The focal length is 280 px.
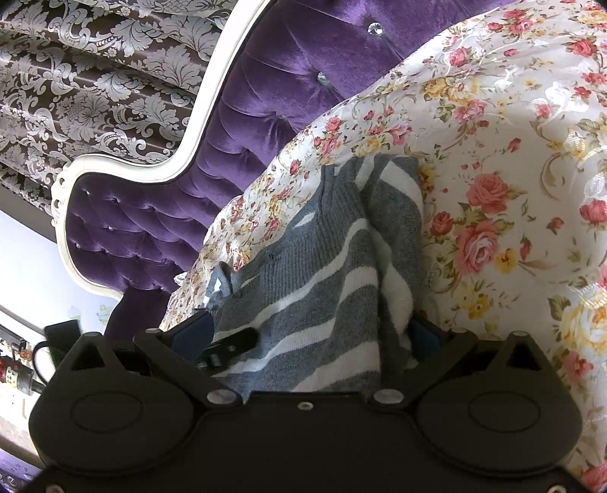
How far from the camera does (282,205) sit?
330mm

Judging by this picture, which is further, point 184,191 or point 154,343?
point 184,191

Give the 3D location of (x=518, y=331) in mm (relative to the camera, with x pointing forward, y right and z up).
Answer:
(84, 81, -31)

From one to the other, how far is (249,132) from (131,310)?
0.677 metres

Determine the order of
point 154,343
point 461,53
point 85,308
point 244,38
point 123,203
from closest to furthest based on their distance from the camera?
point 154,343
point 461,53
point 244,38
point 123,203
point 85,308

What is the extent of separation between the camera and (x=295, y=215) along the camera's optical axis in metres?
0.280

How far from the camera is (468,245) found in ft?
0.397

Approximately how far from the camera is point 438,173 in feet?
0.506

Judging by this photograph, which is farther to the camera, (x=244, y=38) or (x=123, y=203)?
(x=123, y=203)

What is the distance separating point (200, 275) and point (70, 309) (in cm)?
70.9

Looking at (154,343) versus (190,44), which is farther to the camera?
(190,44)

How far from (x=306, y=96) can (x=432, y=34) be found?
173 mm

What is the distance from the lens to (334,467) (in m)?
0.038

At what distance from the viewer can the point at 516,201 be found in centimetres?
10.5

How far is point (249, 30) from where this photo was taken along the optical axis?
0.901ft

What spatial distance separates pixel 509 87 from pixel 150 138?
63.3 centimetres

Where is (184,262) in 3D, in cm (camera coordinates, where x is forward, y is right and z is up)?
(73.8, -34.3, -3.6)

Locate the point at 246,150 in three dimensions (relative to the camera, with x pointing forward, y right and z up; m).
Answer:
(0.429, -0.098, 0.158)

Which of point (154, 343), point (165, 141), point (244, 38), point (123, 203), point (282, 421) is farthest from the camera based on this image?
point (123, 203)

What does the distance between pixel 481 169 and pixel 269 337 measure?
0.174 m

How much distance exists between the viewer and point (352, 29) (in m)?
0.232

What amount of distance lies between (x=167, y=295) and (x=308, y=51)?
2.503ft

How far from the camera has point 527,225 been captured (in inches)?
3.81
